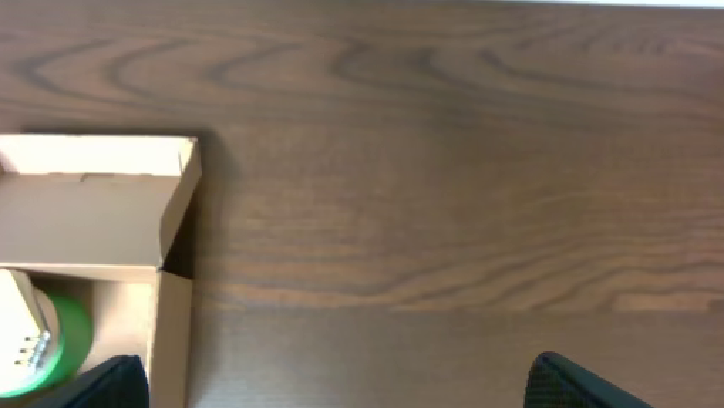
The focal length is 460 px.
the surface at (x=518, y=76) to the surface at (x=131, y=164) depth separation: 0.091 m
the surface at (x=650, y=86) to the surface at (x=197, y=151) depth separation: 0.103 m
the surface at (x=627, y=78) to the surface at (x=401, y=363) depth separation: 0.100 m
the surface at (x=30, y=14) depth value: 0.488 m
